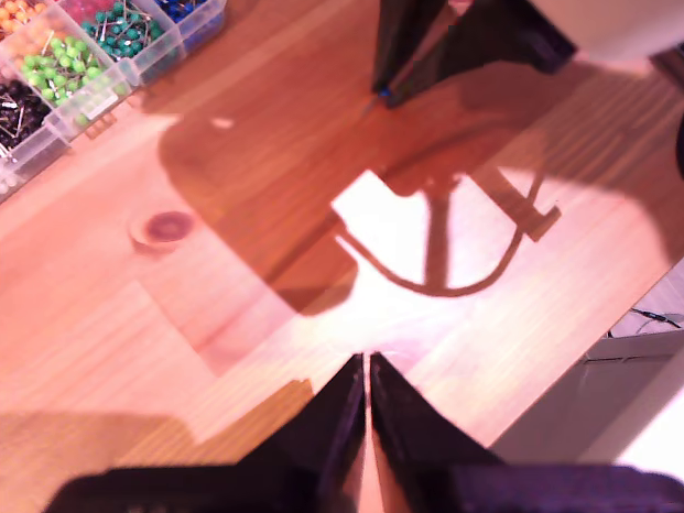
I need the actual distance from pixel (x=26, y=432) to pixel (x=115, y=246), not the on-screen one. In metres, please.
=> 0.068 m
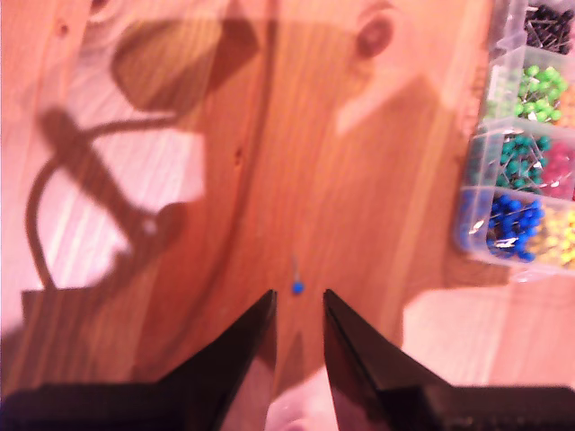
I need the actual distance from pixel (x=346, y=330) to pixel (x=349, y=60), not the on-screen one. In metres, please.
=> 0.101 m
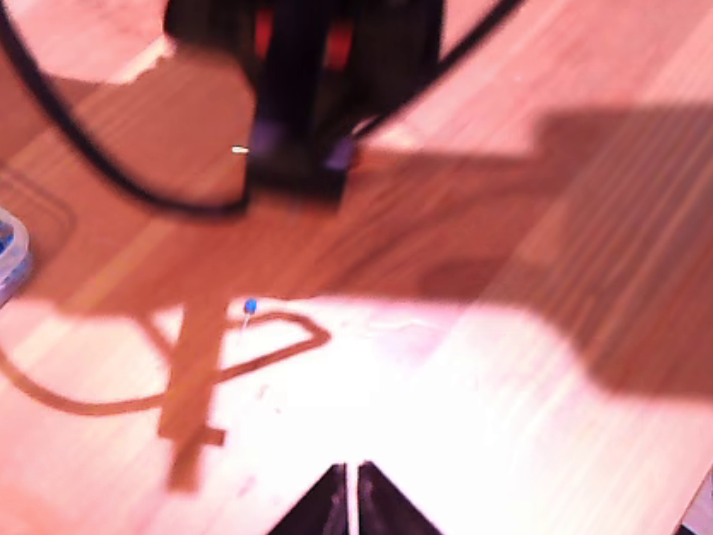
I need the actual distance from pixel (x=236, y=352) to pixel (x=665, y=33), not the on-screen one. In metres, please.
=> 0.206 m
